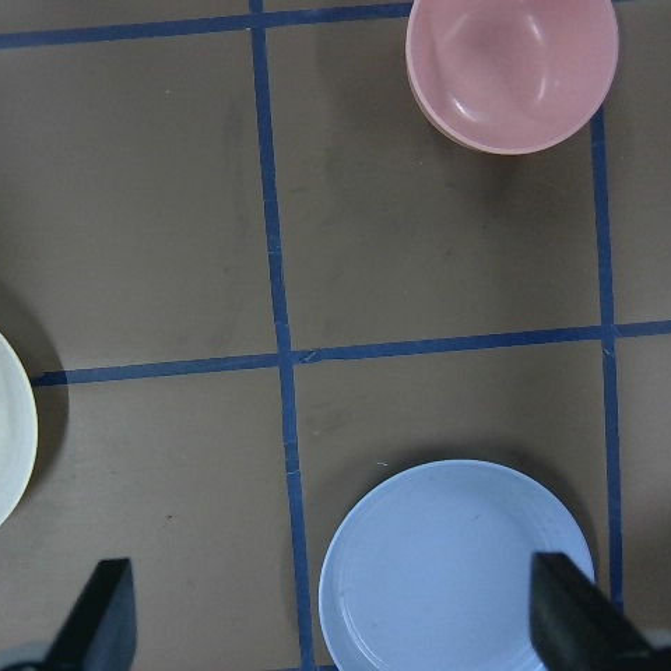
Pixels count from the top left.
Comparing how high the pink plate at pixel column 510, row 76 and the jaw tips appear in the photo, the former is higher.
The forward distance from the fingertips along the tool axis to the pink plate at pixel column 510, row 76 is 320 mm.
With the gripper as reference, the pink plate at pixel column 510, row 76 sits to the right.
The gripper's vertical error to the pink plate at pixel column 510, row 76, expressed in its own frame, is 205 mm up.
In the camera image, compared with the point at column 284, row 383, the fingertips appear lower.
